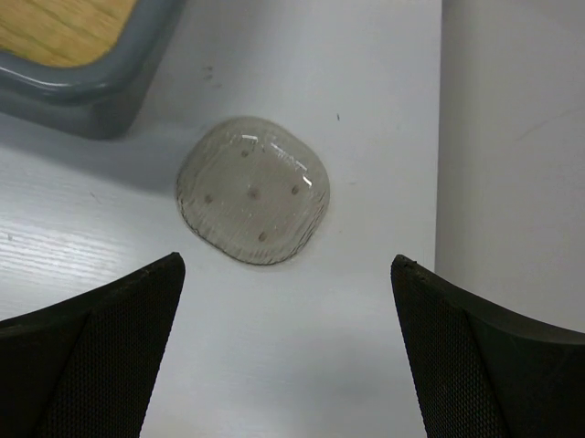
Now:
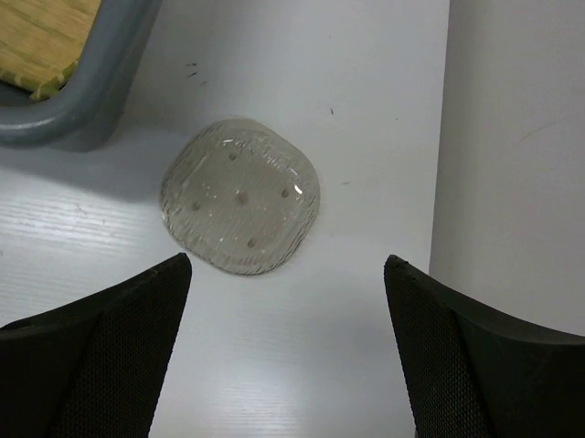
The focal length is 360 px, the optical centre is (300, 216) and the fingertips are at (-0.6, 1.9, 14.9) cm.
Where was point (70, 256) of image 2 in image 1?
[80, 243]
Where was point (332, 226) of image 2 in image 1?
[340, 224]
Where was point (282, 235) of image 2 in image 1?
[292, 230]
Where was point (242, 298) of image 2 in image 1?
[252, 289]
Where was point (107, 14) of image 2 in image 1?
[144, 6]
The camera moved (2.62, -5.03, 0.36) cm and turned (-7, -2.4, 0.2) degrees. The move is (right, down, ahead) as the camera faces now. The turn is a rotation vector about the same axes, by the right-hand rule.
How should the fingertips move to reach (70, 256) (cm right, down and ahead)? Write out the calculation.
Match in image 1: (80, 243)
Lens distortion: small
With the camera's turn undone = (80, 243) rotated by (7, 2.4, -0.2) degrees = (101, 200)
Disparity in y = 200 - 256 = -56 px
Pixels from centre = 200 - 216 = -16 px
Depth = (focal length × move down - pixels from centre × move ahead) / disparity = (360 × (-5.03) - (-16) × 0.36) / (-56) = (-1810.8 - (-5.76)) / (-56) = -1805.04 / (-56) = 32.2 cm
Right of the camera ≈ -20.9 cm
Down from the camera ≈ 3.7 cm
From the fingertips = (right, down, depth) - fingertips = (-20.9, 3.7, 32.2) - (-0.6, 1.9, 14.9) = (-20.3, 1.8, 17.3) cm
If I closed now, would that point be between the fingertips? no
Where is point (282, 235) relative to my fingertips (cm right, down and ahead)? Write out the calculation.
Match in image 1: (292, 230)
Lens distortion: small
With the camera's turn undone = (292, 230) rotated by (7, 2.4, -0.2) degrees = (307, 186)
Disparity in y = 186 - 235 = -49 px
Pixels from centre = 186 - 216 = -30 px
Depth = (focal length × move down - pixels from centre × move ahead) / disparity = (360 × (-5.03) - (-30) × 0.36) / (-49) = (-1810.8 - (-10.8)) / (-49) = -1800 / (-49) = 36.7 cm
Right of the camera = (x - centre x) × depth / focal length = (282 - 300) × 36.7 / 360 = -1.8 cm
Down from the camera = (y - centre y) × depth / focal length = (235 - 216) × 36.7 / 360 = 1.9 cm
From the fingertips = (right, down, depth) - fingertips = (-1.8, 1.9, 36.7) - (-0.6, 1.9, 14.9) = (-1.2, 0.0, 21.8) cm
If I closed now, would that point be between the fingertips? no
